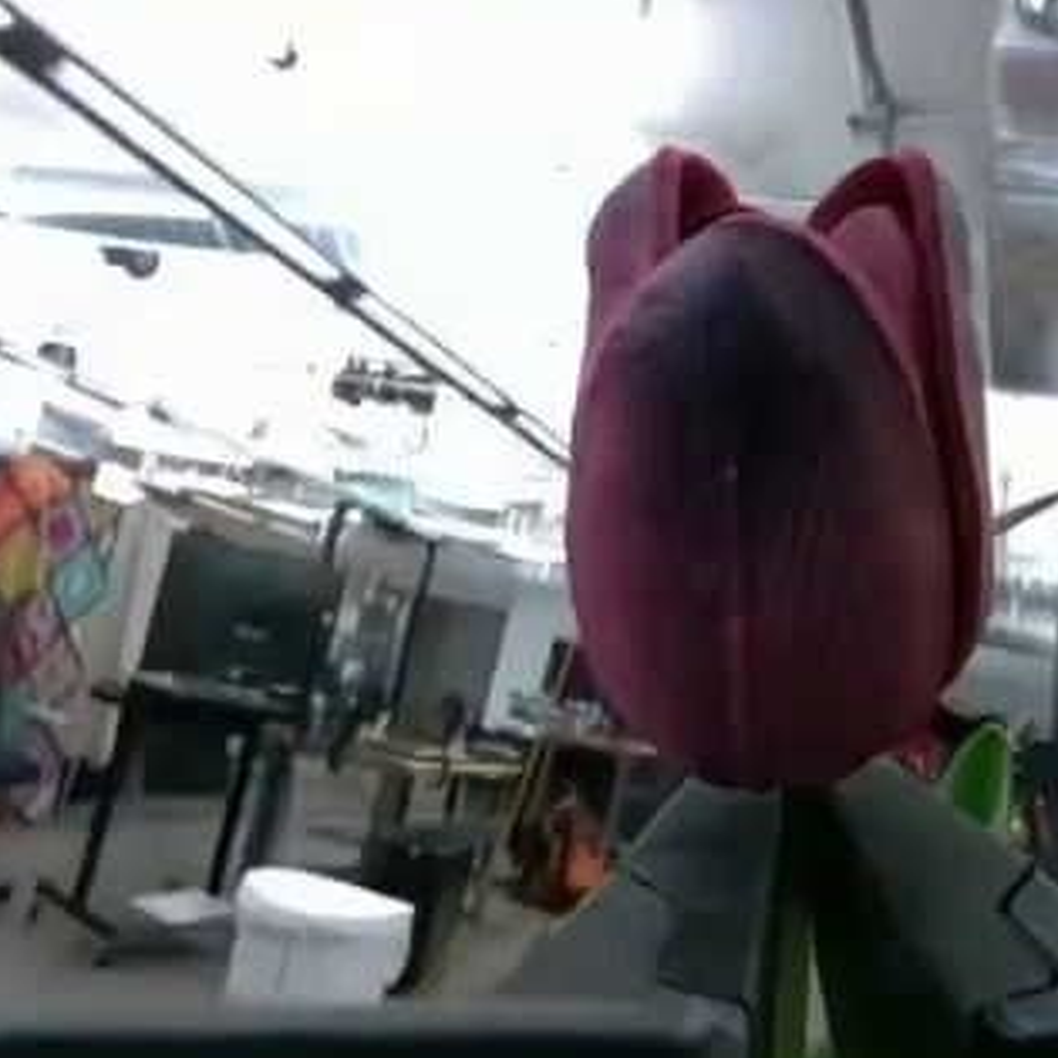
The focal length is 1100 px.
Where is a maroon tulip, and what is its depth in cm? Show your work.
Position in the image: (776, 544)
Edge pixels: (778, 220), (778, 783)
Apparent size = 783 − 220 = 563 px
True size ≈ 4.0 cm
Depth = focal length × true size / apparent size = 1100 × 4.0 / 563 = 7.8 cm
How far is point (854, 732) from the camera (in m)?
0.079
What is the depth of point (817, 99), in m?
3.356
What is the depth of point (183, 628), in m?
3.956
